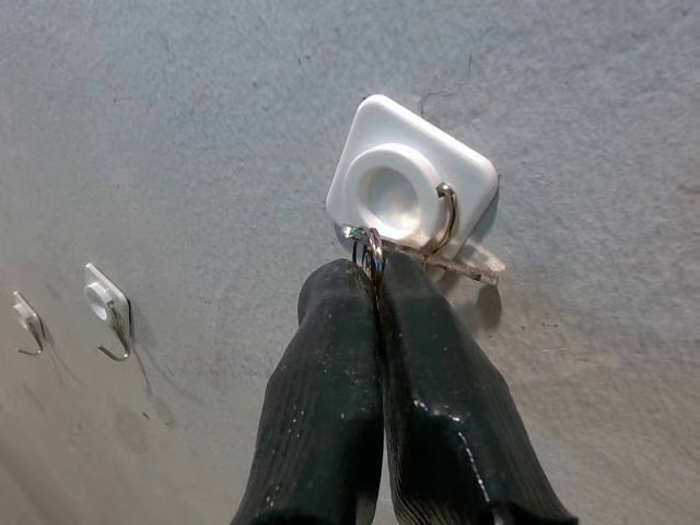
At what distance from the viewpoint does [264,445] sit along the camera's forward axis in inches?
2.26

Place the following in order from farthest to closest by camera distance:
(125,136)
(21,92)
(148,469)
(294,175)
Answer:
(148,469) → (21,92) → (125,136) → (294,175)

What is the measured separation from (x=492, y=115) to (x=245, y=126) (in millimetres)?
86

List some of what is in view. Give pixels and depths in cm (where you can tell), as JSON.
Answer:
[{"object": "white square adhesive hook", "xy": [411, 185], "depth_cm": 11.6}, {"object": "silver metal key ring", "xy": [370, 243]}]

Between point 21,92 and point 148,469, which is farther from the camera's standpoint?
point 148,469

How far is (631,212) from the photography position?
9.4cm

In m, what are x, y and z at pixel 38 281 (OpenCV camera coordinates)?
(-0.250, 0.023, 0.362)

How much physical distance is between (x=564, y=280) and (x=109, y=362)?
0.330 meters

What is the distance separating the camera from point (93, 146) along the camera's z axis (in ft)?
0.732

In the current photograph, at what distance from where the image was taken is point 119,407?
1.201 feet

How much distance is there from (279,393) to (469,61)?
0.084 meters

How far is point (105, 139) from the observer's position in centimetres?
21.3

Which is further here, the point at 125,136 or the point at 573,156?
the point at 125,136

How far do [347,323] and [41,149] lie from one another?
0.878ft

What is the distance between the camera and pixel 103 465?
19.10 inches

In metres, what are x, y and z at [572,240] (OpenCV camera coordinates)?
(0.054, -0.003, 0.103)

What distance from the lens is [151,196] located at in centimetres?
21.0

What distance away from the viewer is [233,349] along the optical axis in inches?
8.67
